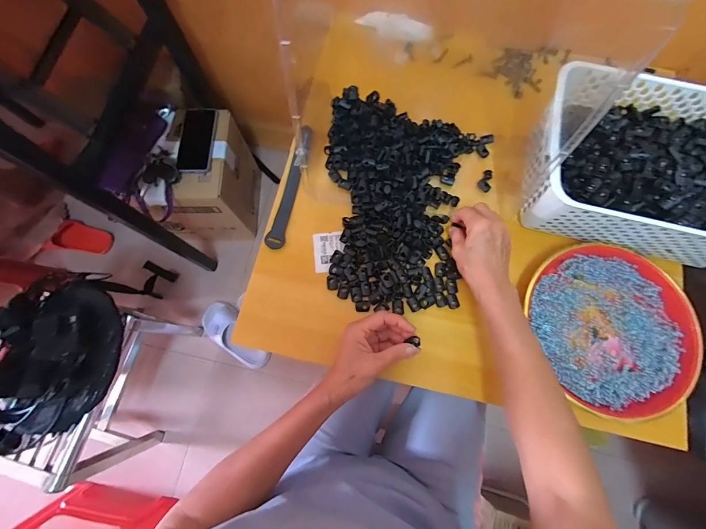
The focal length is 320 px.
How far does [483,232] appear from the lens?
389 mm

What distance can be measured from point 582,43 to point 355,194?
0.478 metres

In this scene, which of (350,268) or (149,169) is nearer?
(350,268)

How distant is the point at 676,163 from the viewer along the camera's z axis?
1.318ft

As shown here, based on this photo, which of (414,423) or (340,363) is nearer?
(340,363)

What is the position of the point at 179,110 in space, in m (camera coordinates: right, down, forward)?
(-0.423, -0.378, 0.788)

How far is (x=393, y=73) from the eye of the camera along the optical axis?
54.5 cm

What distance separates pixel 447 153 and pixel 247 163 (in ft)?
2.069

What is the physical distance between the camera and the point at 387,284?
17.31 inches

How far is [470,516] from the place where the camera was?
44.0 cm

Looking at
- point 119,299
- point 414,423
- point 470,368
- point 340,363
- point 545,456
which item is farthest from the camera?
point 119,299

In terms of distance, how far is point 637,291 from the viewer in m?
0.443

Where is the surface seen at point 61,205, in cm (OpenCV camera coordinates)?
(-94.1, -19.1, 104.4)

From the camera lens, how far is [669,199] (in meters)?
0.395

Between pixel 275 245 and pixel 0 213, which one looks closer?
pixel 275 245

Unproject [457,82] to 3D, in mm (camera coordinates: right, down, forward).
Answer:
(177, -310, 548)

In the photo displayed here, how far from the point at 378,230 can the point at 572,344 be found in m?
0.300

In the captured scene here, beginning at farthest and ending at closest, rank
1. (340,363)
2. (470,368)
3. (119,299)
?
(119,299)
(470,368)
(340,363)

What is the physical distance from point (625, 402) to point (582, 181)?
28.4cm

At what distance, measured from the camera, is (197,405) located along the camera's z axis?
87.9cm

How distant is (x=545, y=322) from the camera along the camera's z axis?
16.70 inches

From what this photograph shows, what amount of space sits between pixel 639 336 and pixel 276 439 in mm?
481

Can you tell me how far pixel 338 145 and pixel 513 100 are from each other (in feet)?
0.994
